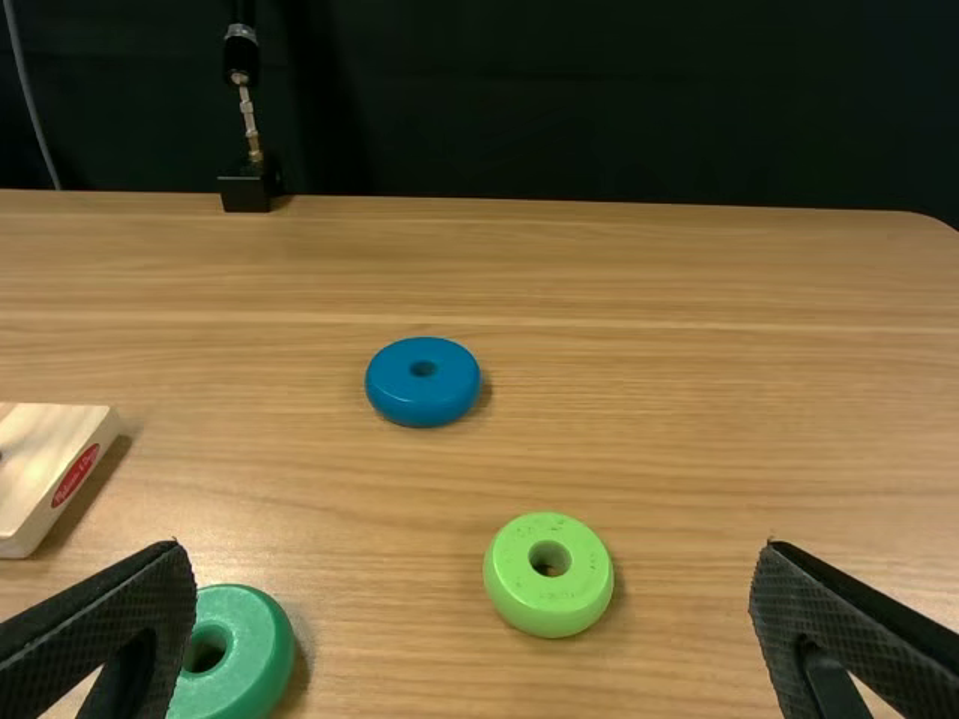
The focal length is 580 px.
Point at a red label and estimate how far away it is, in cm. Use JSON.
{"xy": [81, 468], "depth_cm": 28.5}
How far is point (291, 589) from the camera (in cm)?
24.8
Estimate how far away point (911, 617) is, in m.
0.066
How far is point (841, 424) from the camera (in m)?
0.338
